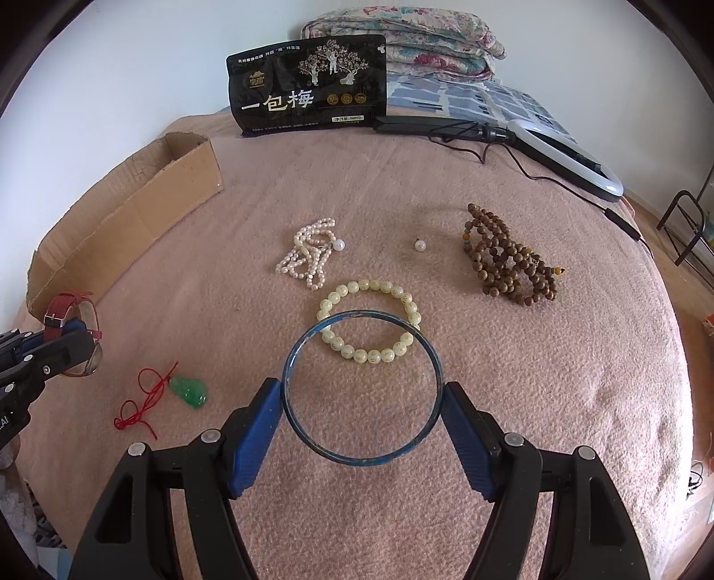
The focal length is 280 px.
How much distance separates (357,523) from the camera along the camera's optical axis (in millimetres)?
107

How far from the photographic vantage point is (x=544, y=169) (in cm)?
30.1

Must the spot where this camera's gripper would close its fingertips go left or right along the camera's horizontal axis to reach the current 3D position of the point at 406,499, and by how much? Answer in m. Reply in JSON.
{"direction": "right", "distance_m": 0.022}

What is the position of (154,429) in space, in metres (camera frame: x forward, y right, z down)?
(0.127, -0.132, 0.077)

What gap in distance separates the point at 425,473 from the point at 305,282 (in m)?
0.141

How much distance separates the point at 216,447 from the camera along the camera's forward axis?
6.8cm

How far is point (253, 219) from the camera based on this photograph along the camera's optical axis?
0.225 m

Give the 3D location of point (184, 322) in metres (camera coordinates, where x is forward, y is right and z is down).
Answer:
(0.168, -0.127, 0.009)

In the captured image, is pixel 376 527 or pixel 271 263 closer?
pixel 376 527

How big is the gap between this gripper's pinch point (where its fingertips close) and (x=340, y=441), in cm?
3.4

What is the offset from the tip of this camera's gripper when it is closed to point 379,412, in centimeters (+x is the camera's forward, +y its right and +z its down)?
(0.9, 1.0, 1.8)

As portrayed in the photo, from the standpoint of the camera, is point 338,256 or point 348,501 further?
point 338,256

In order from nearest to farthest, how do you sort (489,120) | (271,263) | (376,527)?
(376,527) < (271,263) < (489,120)

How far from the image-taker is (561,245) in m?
0.210

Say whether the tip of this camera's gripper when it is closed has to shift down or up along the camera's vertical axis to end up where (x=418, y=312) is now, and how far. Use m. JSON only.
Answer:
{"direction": "up", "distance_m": 0.035}

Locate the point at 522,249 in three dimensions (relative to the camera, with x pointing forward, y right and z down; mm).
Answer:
(174, 120, -45)

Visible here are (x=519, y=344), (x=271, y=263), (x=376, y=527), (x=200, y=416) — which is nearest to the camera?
(x=376, y=527)

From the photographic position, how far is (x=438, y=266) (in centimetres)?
19.1

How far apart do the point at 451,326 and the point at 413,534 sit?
0.408 ft

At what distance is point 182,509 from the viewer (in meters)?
0.102

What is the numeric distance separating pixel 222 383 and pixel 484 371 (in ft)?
0.517

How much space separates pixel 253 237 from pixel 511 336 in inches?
8.28

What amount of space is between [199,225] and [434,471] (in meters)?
0.277

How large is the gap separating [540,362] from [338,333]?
0.134 meters

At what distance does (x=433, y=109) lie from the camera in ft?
1.478

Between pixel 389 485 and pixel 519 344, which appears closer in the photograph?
pixel 389 485

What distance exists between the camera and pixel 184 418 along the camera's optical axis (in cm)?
13.3
